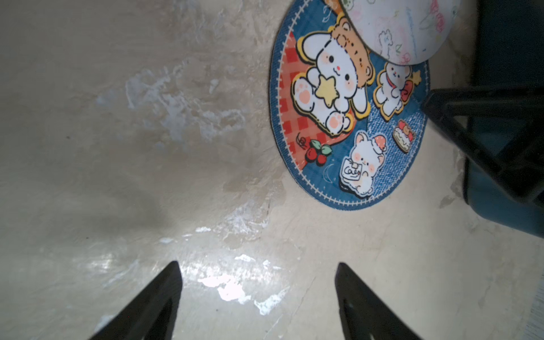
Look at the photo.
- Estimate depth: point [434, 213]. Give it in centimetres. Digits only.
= 22.4
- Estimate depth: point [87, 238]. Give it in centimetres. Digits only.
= 9.9
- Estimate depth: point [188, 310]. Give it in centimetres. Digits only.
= 12.4
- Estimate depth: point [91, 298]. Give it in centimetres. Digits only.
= 10.3
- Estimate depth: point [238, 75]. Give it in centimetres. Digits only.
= 11.8
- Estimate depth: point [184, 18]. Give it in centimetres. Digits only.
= 10.3
